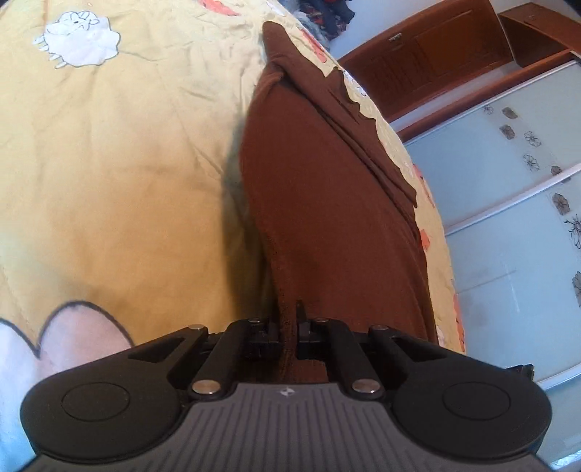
What is the distance between the camera and the surface at 485,358? Use a full sentence.
Answer:
The surface at 485,358 sits 71.7 centimeters from the camera.
I'm wondering how far the surface at 485,358 is from the surface at 257,296. Use a full sentence.
Answer:
The surface at 257,296 and the surface at 485,358 are 100.6 centimeters apart.
Quick one: depth of the surface at 243,129? Use a full sentence.
Answer:
The depth at the surface at 243,129 is 19.3 centimeters.
